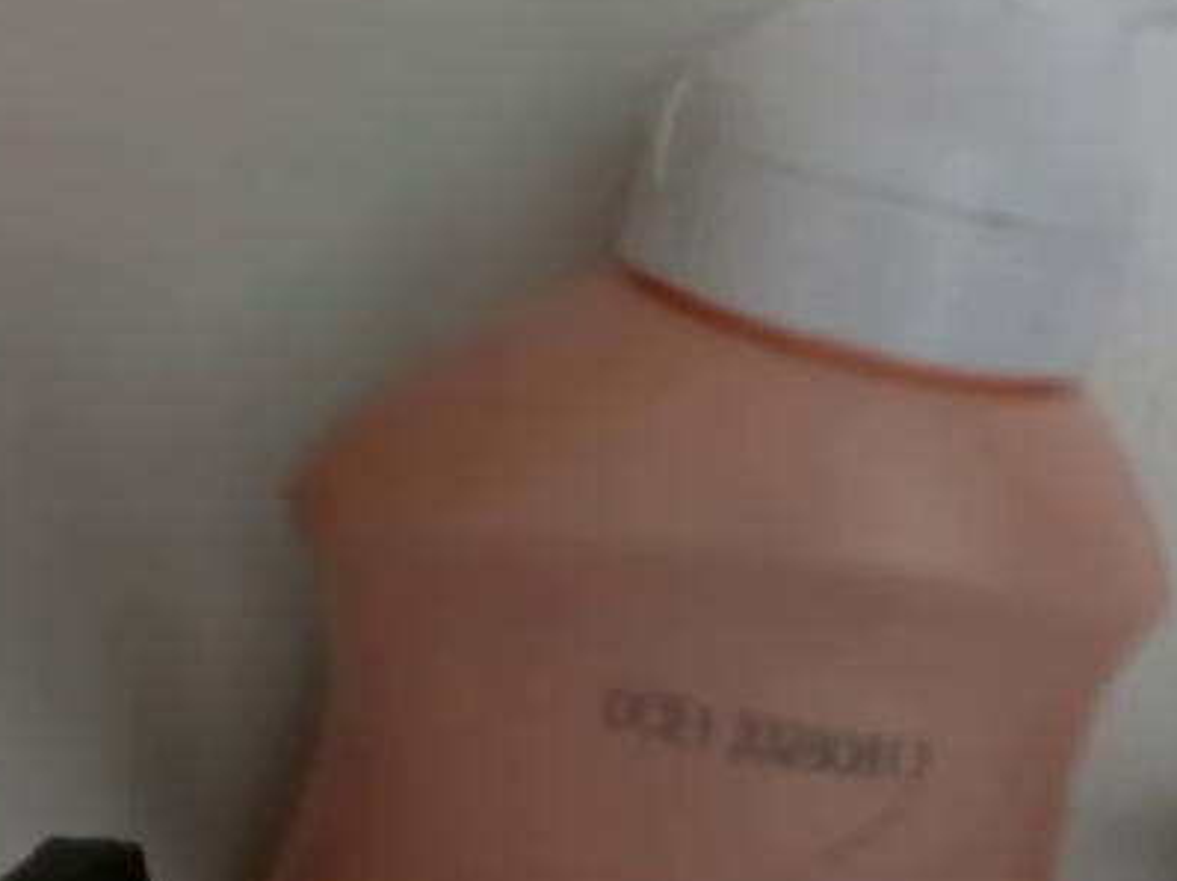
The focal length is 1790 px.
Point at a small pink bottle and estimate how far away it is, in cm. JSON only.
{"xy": [743, 572], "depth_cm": 8.6}
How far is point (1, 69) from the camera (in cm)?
11.0
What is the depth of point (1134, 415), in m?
0.114
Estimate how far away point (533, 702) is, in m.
0.089
